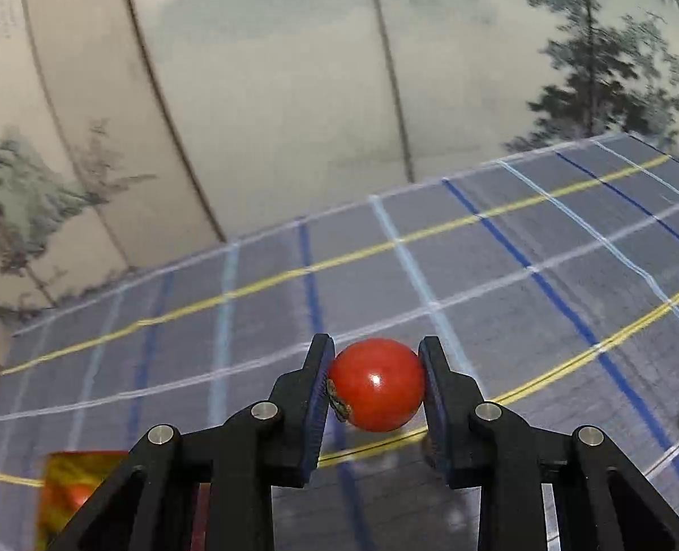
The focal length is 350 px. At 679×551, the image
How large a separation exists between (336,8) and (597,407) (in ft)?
2.495

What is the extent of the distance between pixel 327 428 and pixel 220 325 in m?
0.176

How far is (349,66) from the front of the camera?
0.637 meters

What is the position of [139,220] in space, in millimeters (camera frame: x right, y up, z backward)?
(-586, 148, -885)

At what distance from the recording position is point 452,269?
0.331m

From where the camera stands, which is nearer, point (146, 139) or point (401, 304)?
point (401, 304)

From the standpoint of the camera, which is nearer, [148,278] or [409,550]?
[409,550]

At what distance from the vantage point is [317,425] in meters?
0.086

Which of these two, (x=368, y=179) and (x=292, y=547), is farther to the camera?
(x=368, y=179)

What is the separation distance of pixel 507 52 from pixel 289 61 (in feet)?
1.557

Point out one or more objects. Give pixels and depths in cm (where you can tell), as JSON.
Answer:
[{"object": "red-and-gold tin", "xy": [73, 494]}, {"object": "glossy red tomato", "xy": [376, 392], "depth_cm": 9.5}]

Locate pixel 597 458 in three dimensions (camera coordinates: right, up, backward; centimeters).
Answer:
(5.2, -4.0, -5.0)

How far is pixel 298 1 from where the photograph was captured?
1.750 ft

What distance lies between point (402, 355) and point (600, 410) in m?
0.194

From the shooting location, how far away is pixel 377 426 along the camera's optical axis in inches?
4.03

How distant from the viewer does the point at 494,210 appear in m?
0.384

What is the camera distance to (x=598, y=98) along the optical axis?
0.593 metres

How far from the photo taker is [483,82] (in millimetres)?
640
